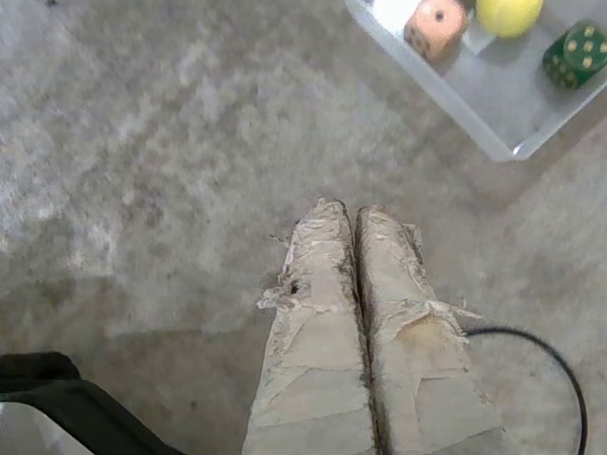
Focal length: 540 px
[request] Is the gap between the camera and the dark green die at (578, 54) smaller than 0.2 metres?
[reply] nope
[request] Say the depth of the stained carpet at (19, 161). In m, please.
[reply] 0.639 metres
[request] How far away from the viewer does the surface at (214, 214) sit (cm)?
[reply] 61.4 centimetres
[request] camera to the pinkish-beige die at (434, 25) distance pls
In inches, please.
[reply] 22.1 inches
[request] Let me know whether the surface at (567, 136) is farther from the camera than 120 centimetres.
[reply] nope
